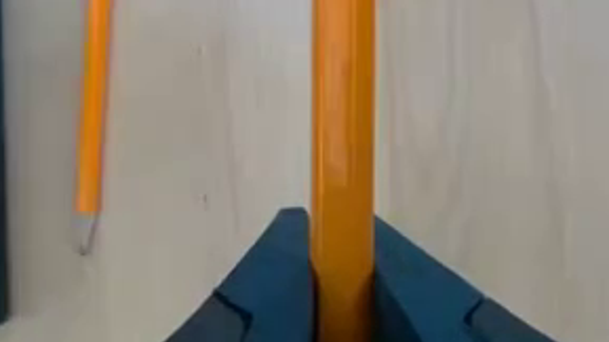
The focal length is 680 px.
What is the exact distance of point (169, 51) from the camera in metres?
0.222

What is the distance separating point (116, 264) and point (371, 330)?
0.161 metres

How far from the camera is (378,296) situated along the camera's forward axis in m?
0.078

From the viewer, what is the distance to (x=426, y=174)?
0.684ft

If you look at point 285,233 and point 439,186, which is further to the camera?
point 439,186

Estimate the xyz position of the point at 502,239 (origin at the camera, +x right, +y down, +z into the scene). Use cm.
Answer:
(5.7, 2.0, 20.5)

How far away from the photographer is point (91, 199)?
0.727 ft

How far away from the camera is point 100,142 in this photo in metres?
0.223

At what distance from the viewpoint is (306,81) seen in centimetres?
21.5

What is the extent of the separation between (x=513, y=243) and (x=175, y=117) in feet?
0.361

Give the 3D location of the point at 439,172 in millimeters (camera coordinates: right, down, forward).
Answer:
(40, 0, 208)

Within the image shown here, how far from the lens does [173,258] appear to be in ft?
0.717

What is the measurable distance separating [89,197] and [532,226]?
0.451 ft

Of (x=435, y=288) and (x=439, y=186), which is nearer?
(x=435, y=288)

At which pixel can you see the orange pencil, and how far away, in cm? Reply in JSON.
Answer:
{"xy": [344, 292], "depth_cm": 8.1}

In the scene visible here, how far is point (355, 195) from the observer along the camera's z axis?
8.0 centimetres
